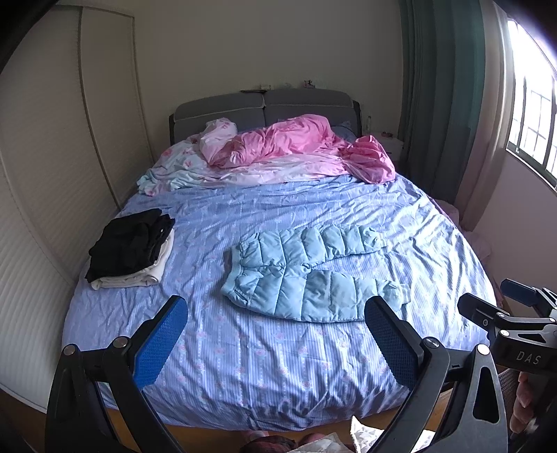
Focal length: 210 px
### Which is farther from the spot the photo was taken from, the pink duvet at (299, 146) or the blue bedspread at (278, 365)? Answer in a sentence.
Looking at the pink duvet at (299, 146) and the blue bedspread at (278, 365), the one further back is the pink duvet.

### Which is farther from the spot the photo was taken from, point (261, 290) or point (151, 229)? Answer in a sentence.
Looking at point (261, 290) and point (151, 229), the one further back is point (151, 229).

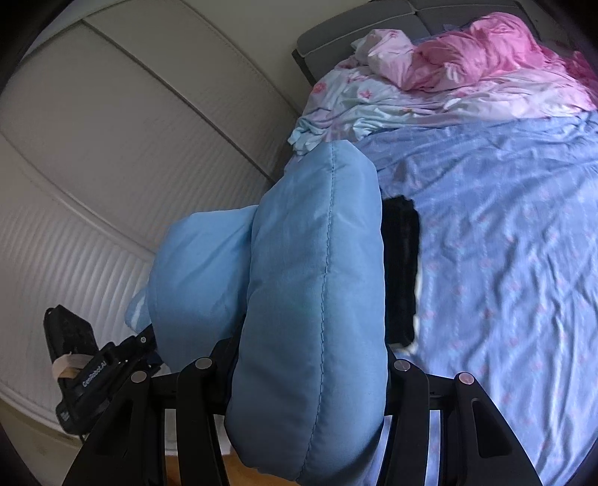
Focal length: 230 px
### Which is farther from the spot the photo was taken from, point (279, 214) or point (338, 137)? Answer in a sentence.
Looking at point (279, 214) and point (338, 137), the one further back is point (338, 137).

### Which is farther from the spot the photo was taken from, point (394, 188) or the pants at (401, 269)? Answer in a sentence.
Looking at point (394, 188) and the pants at (401, 269), the one further back is point (394, 188).

